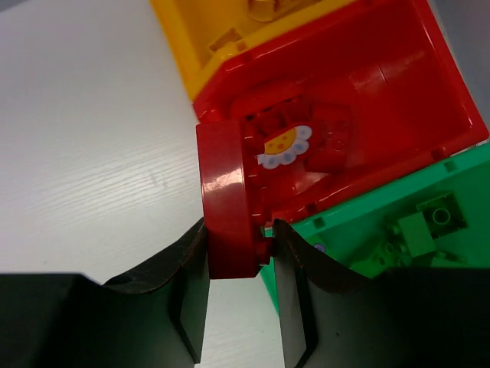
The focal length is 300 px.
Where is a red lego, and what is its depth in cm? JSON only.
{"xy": [226, 201], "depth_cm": 12.9}
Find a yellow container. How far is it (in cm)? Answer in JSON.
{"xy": [218, 26], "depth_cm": 27.7}
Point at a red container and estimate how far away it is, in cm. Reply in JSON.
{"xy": [383, 84], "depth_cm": 26.5}
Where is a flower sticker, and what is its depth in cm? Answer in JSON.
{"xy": [287, 144], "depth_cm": 23.7}
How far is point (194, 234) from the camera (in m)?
0.118
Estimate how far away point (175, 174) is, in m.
0.292
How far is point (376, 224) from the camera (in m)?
0.257
